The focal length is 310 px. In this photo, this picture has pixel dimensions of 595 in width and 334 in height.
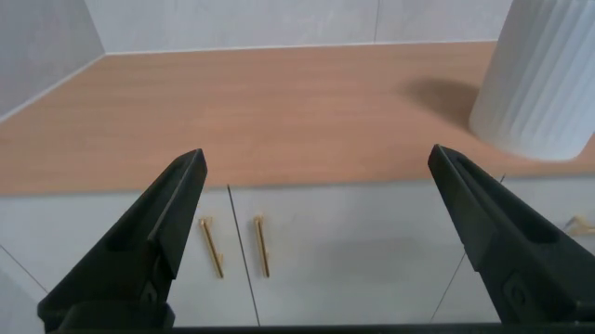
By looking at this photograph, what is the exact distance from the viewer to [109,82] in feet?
2.249

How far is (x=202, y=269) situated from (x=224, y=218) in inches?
6.17

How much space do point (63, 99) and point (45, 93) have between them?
78 mm

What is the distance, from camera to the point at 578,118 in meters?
0.355

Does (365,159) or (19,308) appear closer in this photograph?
(365,159)

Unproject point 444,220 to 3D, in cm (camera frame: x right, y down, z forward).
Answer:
(23.2, 7.6, 47.1)

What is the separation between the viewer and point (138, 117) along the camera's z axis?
539 mm

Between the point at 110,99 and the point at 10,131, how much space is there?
0.550ft

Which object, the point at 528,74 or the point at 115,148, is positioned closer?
the point at 528,74

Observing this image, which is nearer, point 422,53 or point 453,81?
point 453,81

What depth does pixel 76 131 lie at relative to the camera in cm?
50.4

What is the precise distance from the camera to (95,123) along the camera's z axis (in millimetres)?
523

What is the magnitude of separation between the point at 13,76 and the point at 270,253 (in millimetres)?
624

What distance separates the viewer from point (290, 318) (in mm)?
694

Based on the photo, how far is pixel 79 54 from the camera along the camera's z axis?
2.478ft

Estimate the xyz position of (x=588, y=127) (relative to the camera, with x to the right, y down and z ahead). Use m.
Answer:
(0.358, -0.055, 0.364)

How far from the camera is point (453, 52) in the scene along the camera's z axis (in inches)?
31.68
